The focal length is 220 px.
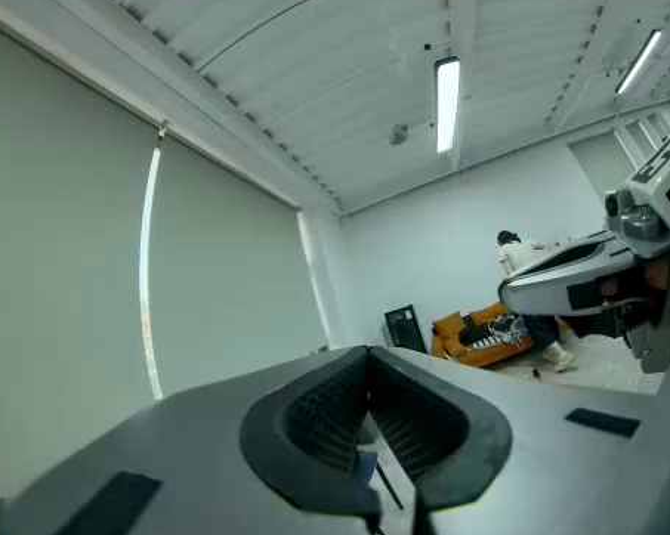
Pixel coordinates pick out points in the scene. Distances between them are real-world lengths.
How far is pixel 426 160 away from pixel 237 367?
145.97 inches

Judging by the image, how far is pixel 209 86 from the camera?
4.571 ft

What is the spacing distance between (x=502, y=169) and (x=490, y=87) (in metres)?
1.75

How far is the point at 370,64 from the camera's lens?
1488 mm

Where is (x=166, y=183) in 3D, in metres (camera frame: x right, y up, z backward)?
(-1.199, 0.538, -1.336)

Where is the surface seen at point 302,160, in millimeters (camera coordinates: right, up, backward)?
(-450, 1370, -2682)

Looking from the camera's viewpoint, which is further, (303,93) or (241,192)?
(241,192)

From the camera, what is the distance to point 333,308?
2781 mm

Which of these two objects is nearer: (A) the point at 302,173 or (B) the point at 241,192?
(B) the point at 241,192

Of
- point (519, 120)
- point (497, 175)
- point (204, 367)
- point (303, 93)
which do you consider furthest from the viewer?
point (497, 175)

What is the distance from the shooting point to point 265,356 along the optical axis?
1.75m

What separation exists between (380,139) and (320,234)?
4.940ft

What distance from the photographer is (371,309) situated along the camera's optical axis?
3.73m

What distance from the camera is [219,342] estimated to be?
143.2cm

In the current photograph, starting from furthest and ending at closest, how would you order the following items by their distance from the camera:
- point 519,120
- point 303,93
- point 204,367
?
point 519,120, point 303,93, point 204,367

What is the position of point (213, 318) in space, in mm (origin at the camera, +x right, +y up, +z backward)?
(-818, -355, -1453)

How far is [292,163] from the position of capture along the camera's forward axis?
2.55 m

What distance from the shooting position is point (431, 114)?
7.194 ft

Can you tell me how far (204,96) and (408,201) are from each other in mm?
3327

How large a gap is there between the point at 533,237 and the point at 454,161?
185.5 cm

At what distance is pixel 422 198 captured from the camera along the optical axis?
11.771 ft

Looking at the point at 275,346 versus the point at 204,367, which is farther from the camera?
the point at 275,346

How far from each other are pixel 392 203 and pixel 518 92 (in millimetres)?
2677
